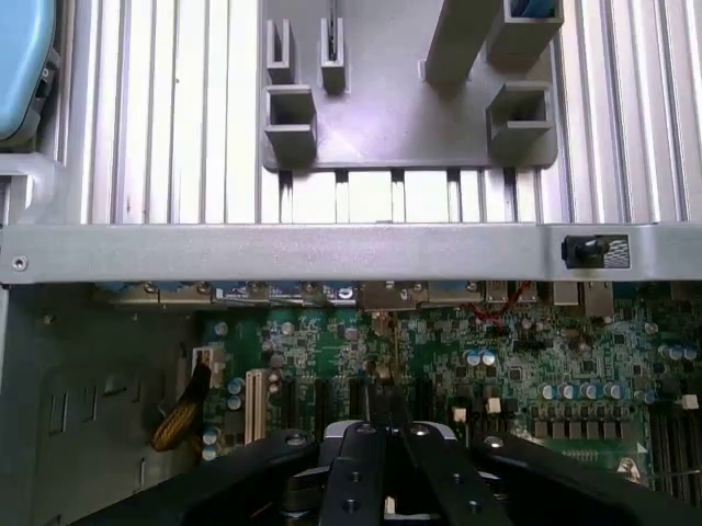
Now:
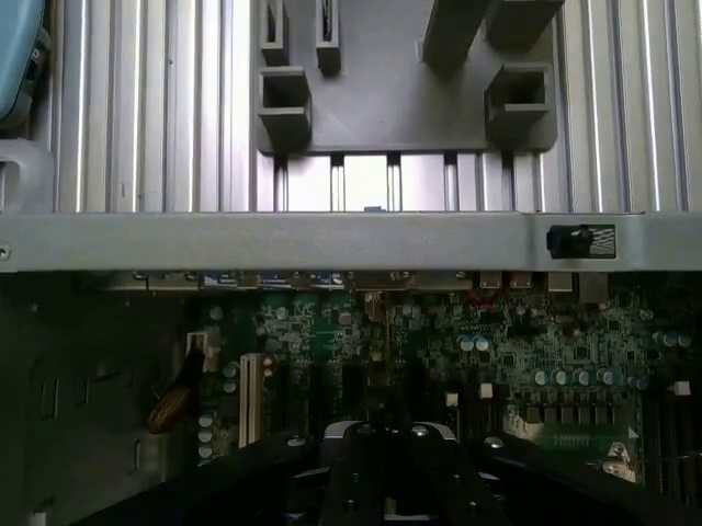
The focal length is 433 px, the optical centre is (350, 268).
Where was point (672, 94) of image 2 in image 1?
[668, 113]
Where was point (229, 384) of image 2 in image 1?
[234, 400]
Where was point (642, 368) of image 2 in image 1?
[648, 382]
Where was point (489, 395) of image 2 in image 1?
[497, 409]
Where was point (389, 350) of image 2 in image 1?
[397, 365]
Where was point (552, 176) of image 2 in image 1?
[553, 192]
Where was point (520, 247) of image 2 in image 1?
[536, 256]
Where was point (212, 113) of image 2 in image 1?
[218, 130]
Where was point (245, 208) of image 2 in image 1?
[251, 222]
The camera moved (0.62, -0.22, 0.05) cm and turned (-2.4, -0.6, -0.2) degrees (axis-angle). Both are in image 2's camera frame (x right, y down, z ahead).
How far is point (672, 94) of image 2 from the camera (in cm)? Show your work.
In image 1: (668, 113)
Lens distortion: small
Corrected for the turn = (668, 113) rotated by (2.4, 0.6, 0.2) degrees = (681, 92)
Parallax in x = 681 - 672 = 9 px, too small to triangulate
Estimated depth ~ 30.1 cm
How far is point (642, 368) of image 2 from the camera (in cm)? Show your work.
In image 1: (648, 382)
Lens distortion: small
Corrected for the turn = (648, 382) rotated by (2.4, 0.6, 0.2) degrees = (651, 365)
Parallax in x = 651 - 642 = 9 px, too small to triangulate
Estimated depth ~ 26.5 cm
